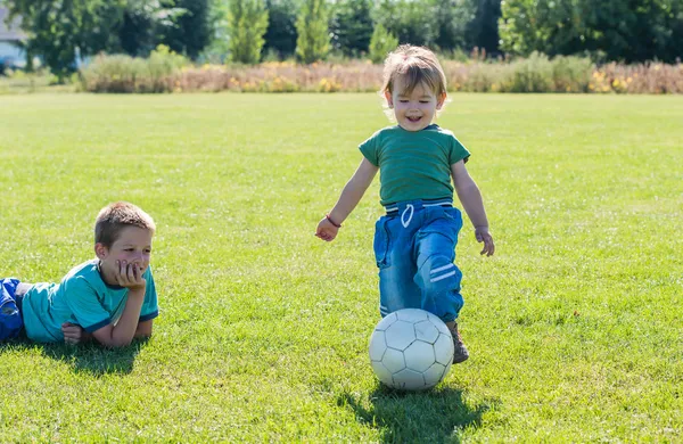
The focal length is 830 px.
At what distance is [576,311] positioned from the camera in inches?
203

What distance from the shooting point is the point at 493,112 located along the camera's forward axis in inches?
898

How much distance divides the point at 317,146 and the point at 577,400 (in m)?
11.4

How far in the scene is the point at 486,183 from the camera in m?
10.5

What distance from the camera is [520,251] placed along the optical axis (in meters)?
6.96

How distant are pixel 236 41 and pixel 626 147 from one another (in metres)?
35.0

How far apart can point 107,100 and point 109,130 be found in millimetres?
12124

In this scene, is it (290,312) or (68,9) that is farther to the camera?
(68,9)

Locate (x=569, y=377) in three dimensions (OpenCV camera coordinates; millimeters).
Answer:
(1133, 771, 4102)

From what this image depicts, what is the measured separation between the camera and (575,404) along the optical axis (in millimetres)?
3756

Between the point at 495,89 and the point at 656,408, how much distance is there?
31.4 m

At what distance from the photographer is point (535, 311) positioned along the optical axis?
518cm

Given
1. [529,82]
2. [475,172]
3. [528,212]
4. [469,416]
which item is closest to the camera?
[469,416]

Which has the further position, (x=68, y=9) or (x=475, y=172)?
(x=68, y=9)

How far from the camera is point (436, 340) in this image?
396cm

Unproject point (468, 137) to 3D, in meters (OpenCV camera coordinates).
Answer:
(2.51, -1.68, 16.33)

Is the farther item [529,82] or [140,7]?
[140,7]

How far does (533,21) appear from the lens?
148 feet

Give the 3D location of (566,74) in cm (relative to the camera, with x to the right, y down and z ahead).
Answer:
(904, -593, 3325)

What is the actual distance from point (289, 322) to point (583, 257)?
110 inches

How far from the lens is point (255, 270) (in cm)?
639

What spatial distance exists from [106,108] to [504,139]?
14062 mm

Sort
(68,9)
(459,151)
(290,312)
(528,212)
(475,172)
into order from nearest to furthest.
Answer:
(459,151)
(290,312)
(528,212)
(475,172)
(68,9)
